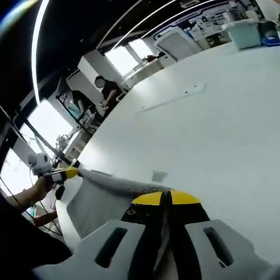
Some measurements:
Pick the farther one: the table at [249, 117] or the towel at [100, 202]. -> the towel
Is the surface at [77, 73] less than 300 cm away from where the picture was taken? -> no
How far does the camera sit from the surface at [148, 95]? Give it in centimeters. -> about 56.3 cm
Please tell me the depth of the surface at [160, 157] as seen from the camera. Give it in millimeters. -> about 225 mm
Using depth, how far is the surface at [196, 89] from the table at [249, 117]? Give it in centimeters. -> about 20.5 cm
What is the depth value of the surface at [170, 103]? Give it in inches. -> about 13.7 in
